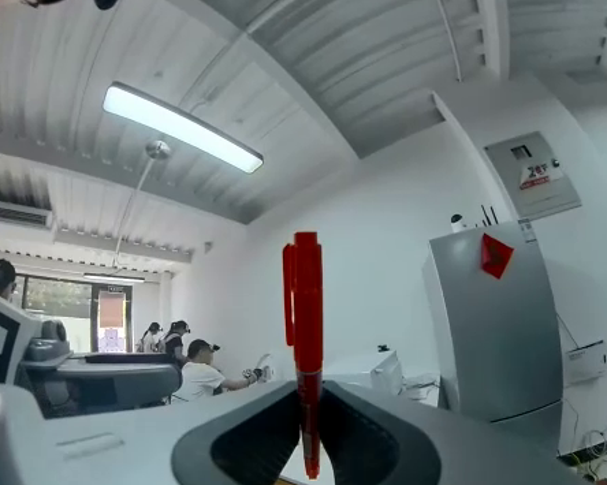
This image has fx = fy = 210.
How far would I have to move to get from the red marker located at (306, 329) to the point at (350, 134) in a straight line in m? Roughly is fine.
Best guess: 2.1 meters.

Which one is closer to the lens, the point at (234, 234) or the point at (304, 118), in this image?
That's the point at (304, 118).

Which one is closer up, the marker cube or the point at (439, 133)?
This image doesn't seem to have a marker cube in it.

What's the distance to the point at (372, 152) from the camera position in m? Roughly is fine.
It's about 1.9 meters away.

